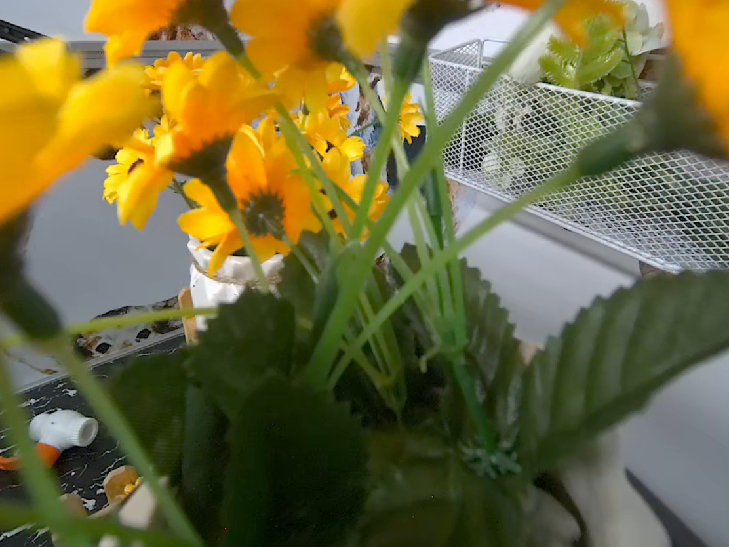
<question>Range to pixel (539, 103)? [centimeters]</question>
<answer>34.4 centimeters</answer>
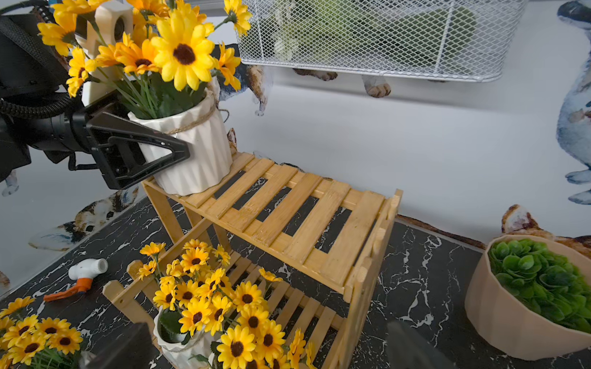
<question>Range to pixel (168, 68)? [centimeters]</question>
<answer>17.4 centimeters</answer>
